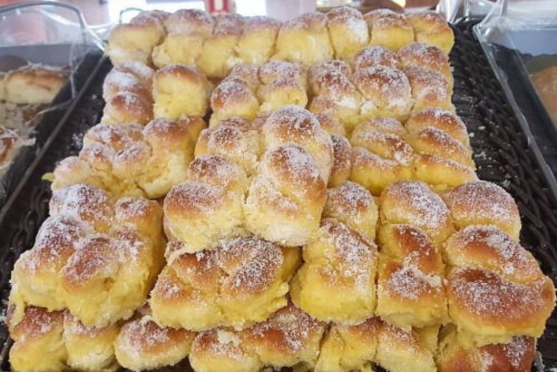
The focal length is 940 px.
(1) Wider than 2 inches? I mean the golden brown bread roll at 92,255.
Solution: Yes.
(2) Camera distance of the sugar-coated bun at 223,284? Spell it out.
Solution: Twenty-seven inches.
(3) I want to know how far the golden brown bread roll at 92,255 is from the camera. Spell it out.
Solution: Twenty-seven inches.
